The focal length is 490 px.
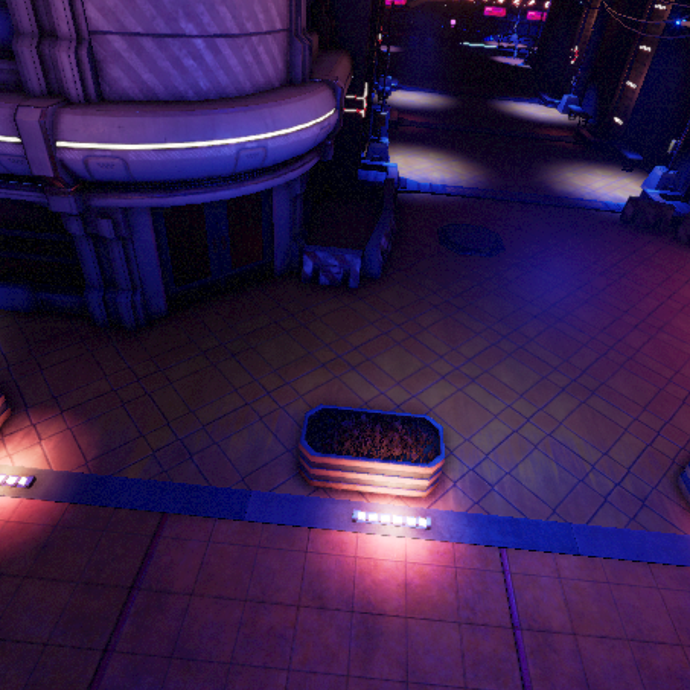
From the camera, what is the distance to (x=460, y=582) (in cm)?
711

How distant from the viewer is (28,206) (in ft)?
31.7

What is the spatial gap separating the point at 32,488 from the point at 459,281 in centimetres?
1017

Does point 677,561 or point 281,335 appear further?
point 281,335

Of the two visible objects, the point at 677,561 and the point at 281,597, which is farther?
the point at 677,561

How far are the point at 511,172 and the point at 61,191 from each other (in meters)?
17.3

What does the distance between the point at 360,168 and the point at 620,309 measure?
10.7 metres

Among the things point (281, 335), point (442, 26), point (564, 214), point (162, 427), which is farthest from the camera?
point (442, 26)

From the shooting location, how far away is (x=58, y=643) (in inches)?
250

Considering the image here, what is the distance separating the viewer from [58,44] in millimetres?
7172

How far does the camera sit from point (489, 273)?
1344 centimetres

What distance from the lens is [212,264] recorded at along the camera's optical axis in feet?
37.0

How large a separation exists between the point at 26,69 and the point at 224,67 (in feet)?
9.93

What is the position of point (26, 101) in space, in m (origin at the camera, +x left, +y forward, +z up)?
(4.89, 7.32, 3.77)

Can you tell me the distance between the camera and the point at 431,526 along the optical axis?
7.69m

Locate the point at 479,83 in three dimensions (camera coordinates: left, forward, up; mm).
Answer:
(-10069, 34263, 19706)

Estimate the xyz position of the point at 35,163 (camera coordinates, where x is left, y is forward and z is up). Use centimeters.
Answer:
(485, 758, 288)

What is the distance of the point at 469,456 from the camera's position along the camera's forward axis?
8714 millimetres

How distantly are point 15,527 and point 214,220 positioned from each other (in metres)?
6.47

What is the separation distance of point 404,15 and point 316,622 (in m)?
63.9

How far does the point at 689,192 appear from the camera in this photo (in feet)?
58.4

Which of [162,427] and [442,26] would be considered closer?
[162,427]

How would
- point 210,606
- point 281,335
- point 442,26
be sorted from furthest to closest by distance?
point 442,26, point 281,335, point 210,606
